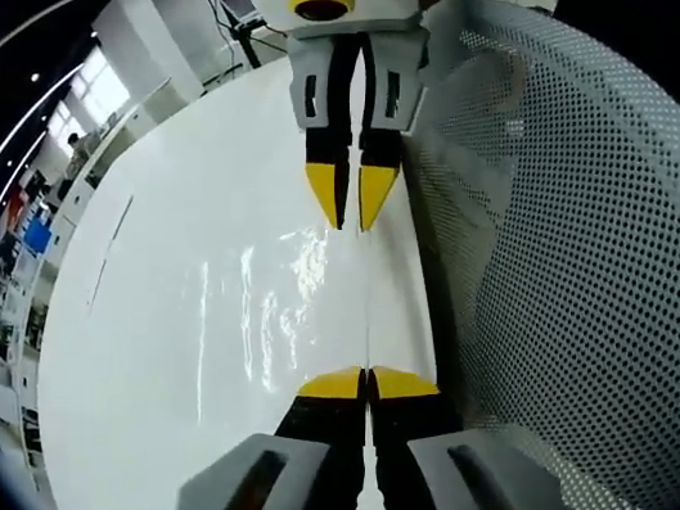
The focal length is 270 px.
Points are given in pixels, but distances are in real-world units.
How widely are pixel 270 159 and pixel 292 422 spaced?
1.080ft

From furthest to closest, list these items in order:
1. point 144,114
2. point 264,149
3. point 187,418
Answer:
point 144,114
point 264,149
point 187,418

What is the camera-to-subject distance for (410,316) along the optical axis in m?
0.185

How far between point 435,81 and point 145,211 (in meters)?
0.518

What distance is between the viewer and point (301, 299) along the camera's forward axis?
0.221 meters

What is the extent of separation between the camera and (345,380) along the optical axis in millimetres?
98

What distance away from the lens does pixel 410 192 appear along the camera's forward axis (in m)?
0.260

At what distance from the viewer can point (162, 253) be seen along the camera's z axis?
0.327 m

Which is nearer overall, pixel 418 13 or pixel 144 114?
pixel 418 13

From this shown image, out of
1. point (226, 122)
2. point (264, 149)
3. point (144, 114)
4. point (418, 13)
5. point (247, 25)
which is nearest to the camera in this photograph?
point (418, 13)

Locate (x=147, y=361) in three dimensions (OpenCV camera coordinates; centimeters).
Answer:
(-23.1, 12.8, 24.5)

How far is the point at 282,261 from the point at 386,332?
11.6cm

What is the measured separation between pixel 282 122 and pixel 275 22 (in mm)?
312

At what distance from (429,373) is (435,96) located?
8.78 inches

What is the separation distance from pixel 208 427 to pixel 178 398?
0.168 feet

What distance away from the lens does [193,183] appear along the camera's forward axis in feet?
1.284

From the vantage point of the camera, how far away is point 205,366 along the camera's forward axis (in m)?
0.218

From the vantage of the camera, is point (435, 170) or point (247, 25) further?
point (247, 25)

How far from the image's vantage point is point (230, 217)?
306 mm

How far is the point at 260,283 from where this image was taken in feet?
0.796

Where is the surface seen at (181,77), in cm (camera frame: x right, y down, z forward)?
(-256.8, -270.7, 305.4)

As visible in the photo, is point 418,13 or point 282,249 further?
point 282,249

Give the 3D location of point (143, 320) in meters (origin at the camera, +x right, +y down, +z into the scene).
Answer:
(-0.257, 0.088, 0.279)
